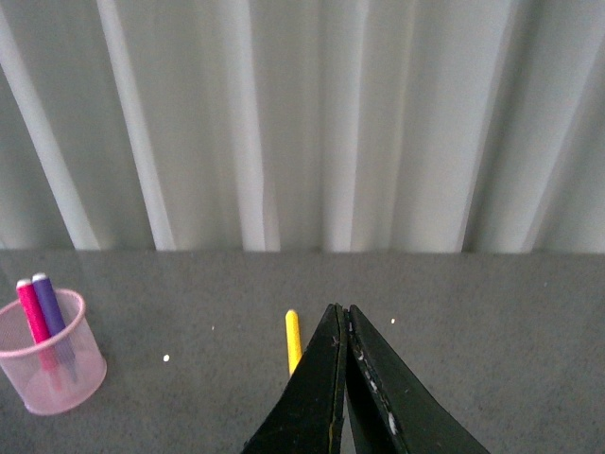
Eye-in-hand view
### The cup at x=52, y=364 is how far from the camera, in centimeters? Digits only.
35.1

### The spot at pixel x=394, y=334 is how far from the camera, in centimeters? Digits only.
46.9

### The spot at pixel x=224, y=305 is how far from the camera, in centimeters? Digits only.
52.1

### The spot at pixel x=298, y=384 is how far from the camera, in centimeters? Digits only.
6.9

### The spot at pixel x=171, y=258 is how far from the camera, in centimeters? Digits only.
62.6

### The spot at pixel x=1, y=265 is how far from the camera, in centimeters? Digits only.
61.6

